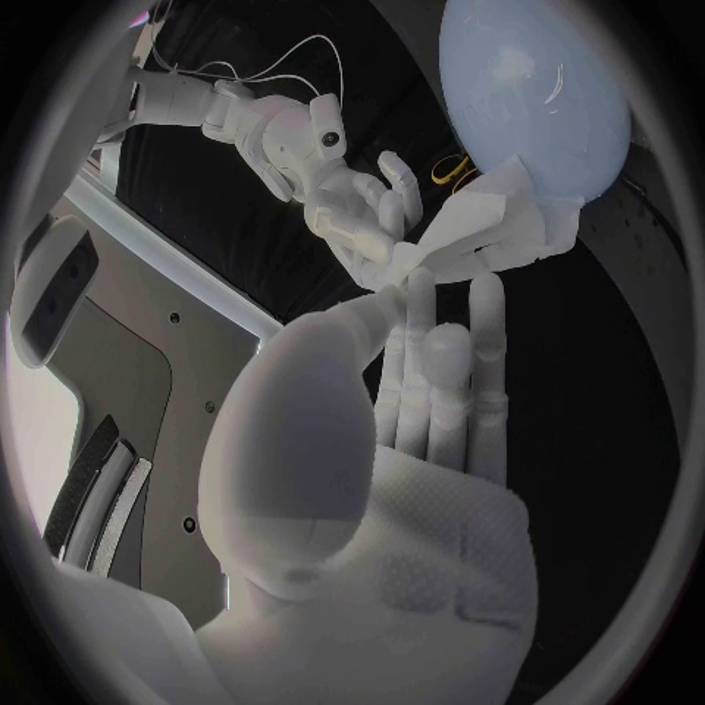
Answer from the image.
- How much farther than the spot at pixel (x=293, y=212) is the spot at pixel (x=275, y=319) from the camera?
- 0.83 meters.
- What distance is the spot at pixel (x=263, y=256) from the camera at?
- 1.35 meters.
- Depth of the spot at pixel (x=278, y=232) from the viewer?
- 1.21 meters.
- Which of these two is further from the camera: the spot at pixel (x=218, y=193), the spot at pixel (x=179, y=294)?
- The spot at pixel (x=179, y=294).
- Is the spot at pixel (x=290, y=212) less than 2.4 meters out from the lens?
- Yes.
